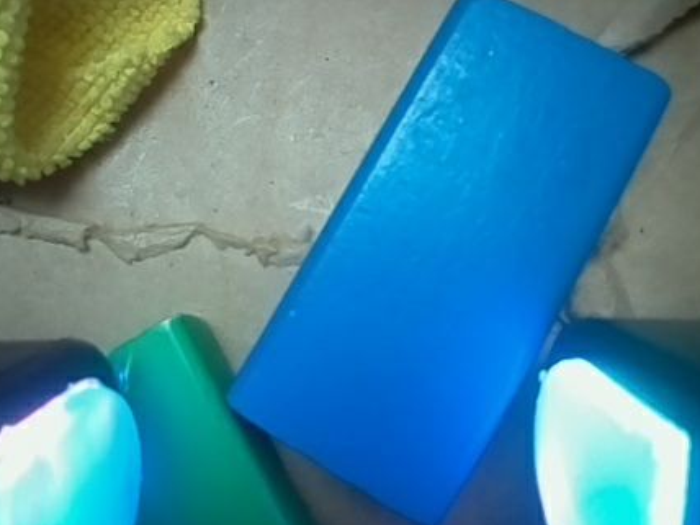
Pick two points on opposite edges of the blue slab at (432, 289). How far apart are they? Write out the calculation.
Real size ≈ 6.2 cm
Edges: (328, 469), (579, 36)
Apparent size = √((579 - 328)² + (469 - 36)²) = 500 px
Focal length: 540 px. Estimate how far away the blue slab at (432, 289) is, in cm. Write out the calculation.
Distance = focal length × real size / apparent size = 540 × 6.2 / 500 = 6.7 cm
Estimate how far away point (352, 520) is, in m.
0.076
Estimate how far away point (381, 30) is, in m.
0.088
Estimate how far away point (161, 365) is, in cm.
6.8
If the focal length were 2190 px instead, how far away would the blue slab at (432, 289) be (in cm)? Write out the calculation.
Distance = focal length × real size / apparent size = 2190 × 6.2 / 500 = 27.2 cm
